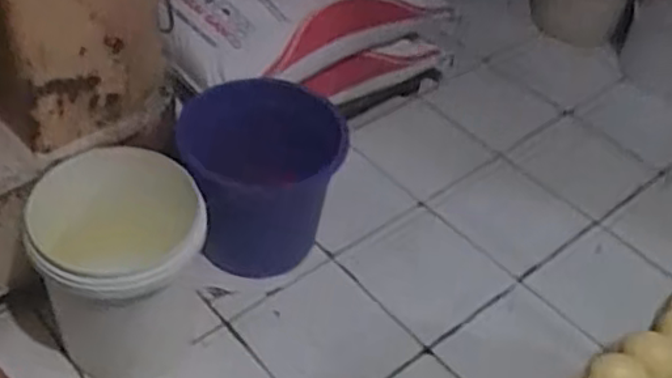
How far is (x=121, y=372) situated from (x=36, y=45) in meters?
0.66

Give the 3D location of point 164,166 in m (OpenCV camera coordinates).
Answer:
(-0.323, -0.042, 1.443)

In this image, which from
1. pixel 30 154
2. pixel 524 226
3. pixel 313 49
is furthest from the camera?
pixel 524 226

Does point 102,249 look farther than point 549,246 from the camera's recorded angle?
No

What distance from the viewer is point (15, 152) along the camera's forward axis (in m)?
1.47

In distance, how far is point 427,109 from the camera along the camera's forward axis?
7.167 ft

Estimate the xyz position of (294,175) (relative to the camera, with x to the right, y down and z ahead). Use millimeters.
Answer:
(-79, -24, 1439)

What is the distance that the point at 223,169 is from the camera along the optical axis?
1.53 meters

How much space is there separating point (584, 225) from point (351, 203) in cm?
54.1

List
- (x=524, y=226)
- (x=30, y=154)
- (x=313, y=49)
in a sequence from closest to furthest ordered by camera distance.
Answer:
1. (x=30, y=154)
2. (x=313, y=49)
3. (x=524, y=226)

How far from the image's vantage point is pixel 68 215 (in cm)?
147.8

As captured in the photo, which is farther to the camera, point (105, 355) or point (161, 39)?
point (161, 39)

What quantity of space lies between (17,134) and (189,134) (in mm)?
335

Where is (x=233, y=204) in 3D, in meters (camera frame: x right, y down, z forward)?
(-0.206, 0.031, 1.551)

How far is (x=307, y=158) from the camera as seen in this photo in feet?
4.85

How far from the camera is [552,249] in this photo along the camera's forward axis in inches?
72.86

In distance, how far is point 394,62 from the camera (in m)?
2.08

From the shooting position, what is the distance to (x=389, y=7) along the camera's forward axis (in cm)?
192.2

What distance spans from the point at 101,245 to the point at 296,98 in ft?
1.63

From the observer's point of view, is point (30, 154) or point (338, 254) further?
point (338, 254)

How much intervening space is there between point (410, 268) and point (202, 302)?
1.622 ft

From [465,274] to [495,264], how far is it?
0.248 ft

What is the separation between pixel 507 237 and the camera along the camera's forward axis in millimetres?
1921
